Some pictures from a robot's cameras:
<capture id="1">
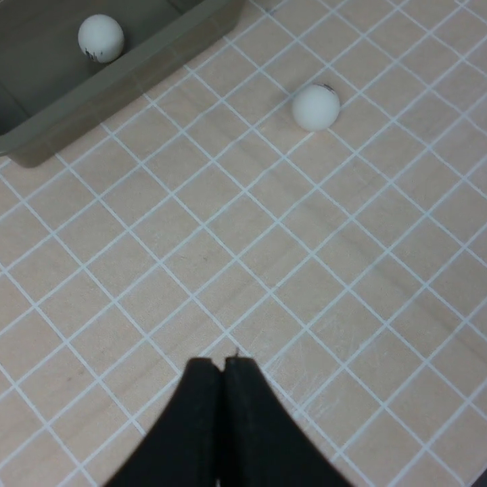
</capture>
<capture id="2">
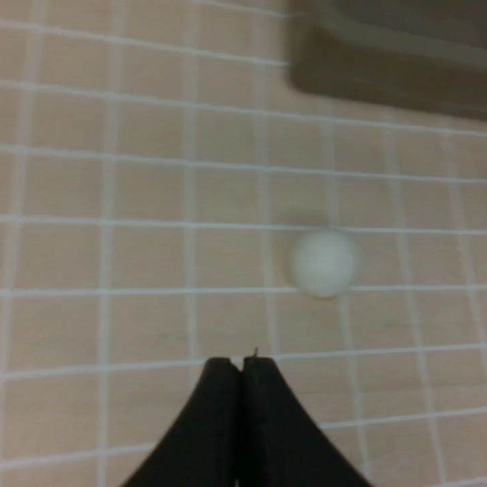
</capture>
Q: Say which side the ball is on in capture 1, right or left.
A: right
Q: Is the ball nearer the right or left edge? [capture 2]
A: right
